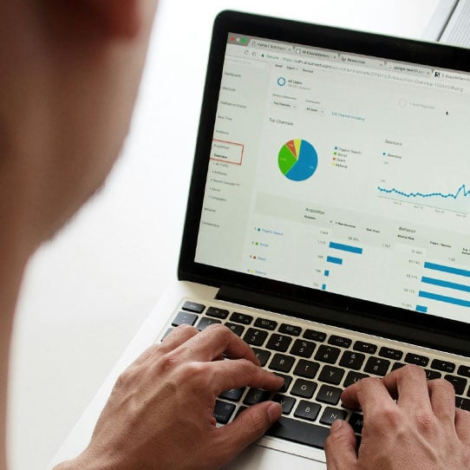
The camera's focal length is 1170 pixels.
distance between the black key seen at (298, 432) and the laptop keyboard seen at (359, 361): 3.2 inches
